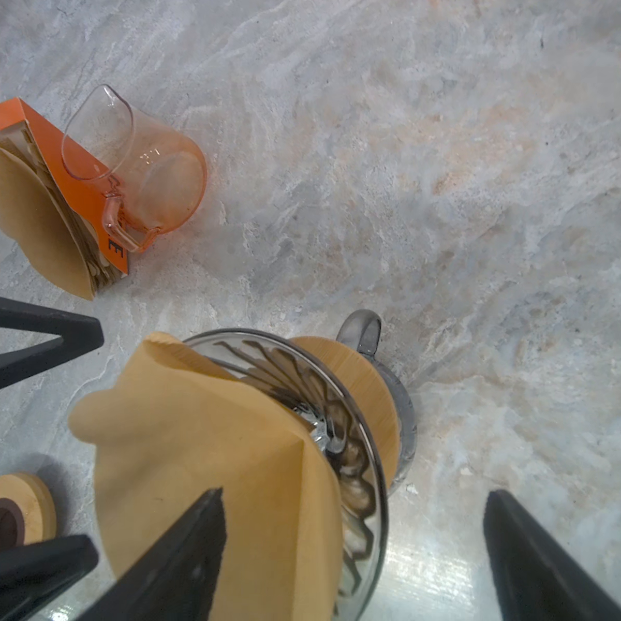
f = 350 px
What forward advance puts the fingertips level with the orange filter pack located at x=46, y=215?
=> Approximately 25.5 cm
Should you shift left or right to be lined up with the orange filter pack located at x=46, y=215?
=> Left
